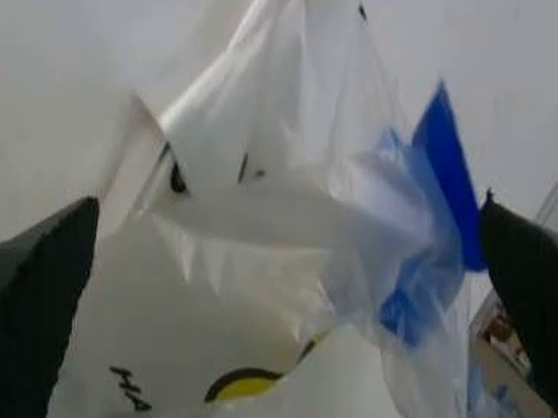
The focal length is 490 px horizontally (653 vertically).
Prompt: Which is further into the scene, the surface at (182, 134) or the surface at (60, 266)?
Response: That would be the surface at (182, 134).

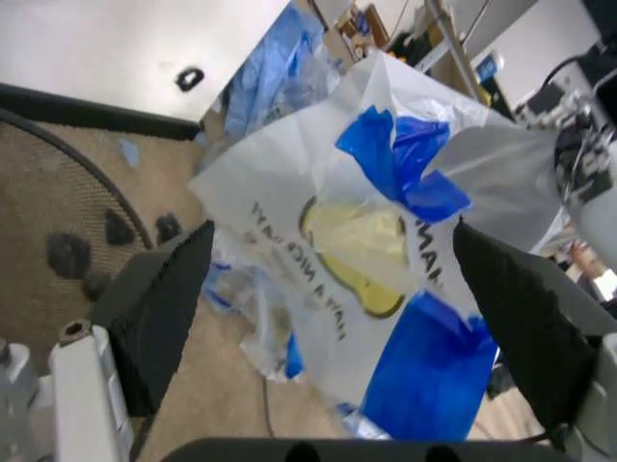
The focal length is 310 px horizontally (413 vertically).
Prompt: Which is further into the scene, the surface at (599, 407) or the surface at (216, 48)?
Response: That would be the surface at (216, 48).

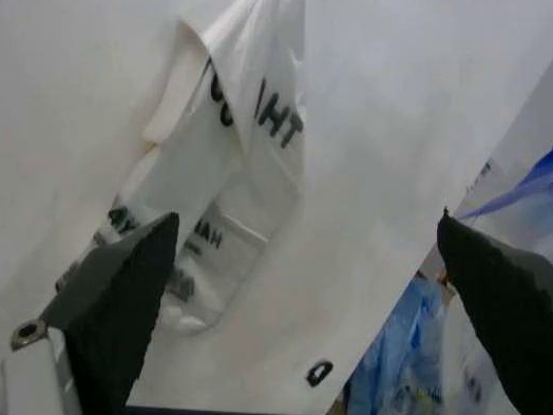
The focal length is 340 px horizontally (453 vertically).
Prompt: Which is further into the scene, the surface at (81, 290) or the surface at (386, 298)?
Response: That would be the surface at (386, 298).

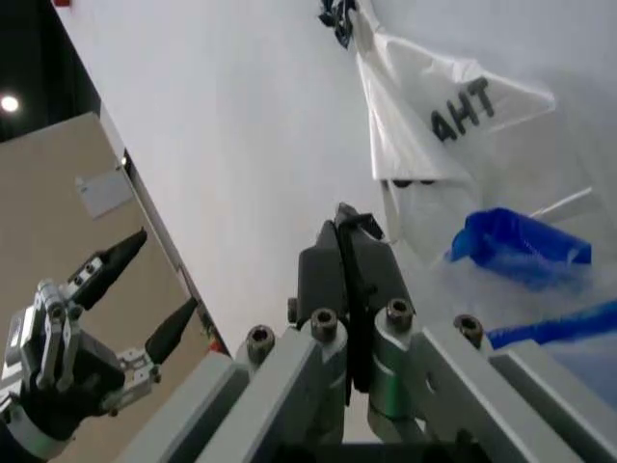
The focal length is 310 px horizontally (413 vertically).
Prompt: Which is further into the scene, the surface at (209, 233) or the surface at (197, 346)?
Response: That would be the surface at (197, 346).

